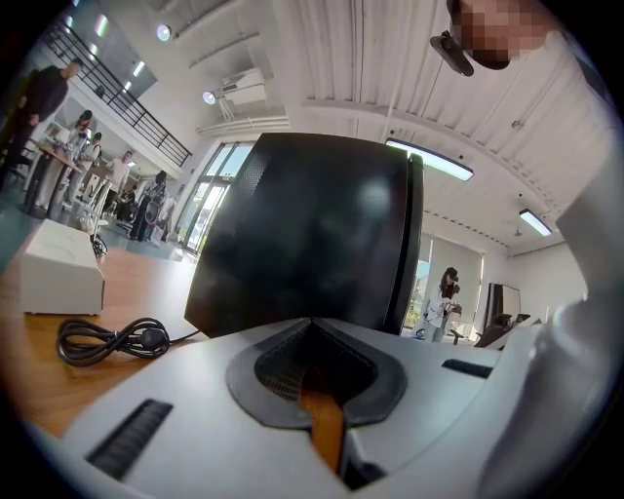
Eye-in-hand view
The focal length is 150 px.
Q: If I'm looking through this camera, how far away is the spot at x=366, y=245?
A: 0.22 m
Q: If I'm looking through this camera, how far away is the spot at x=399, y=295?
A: 0.18 m
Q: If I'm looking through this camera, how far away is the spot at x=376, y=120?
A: 1.30 m
